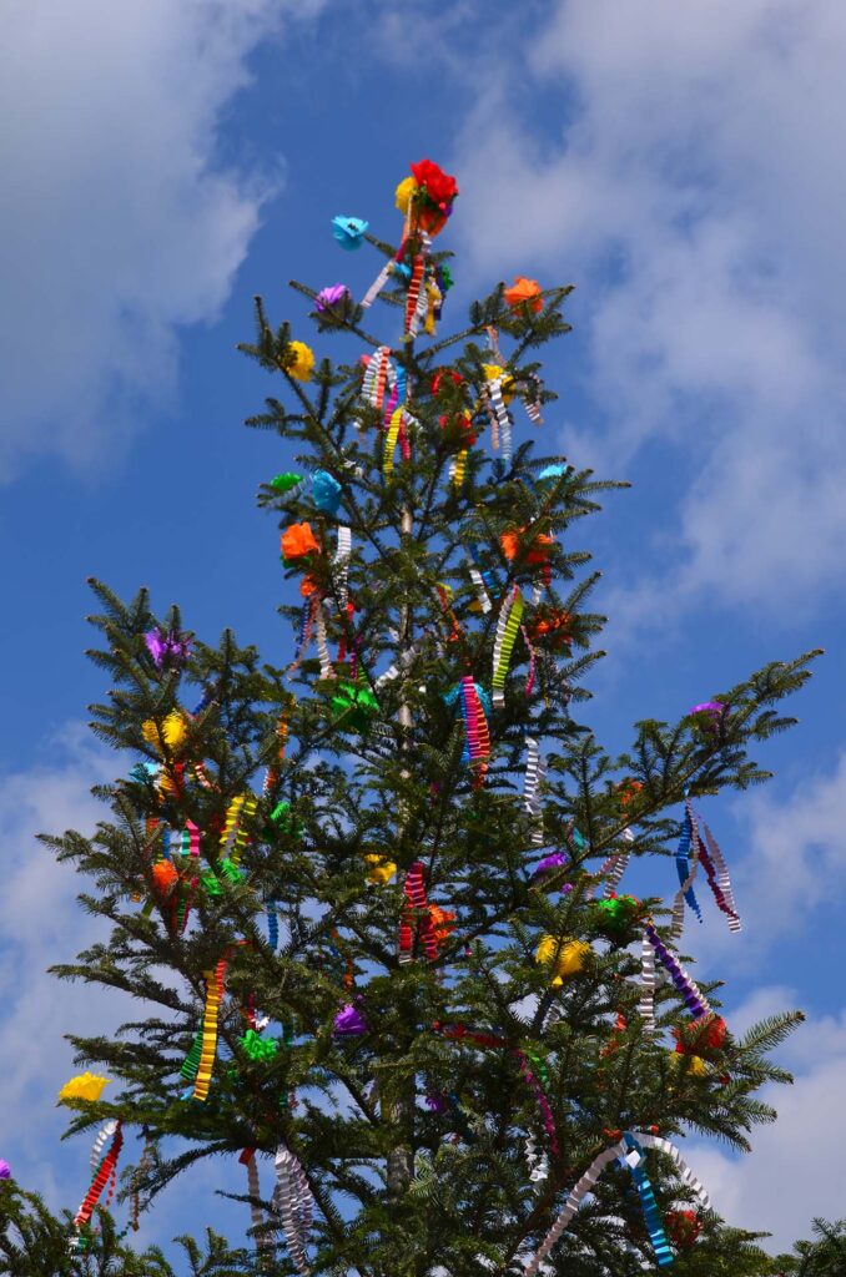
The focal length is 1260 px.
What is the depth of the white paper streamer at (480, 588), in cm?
868.0
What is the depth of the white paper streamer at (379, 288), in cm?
1001.6
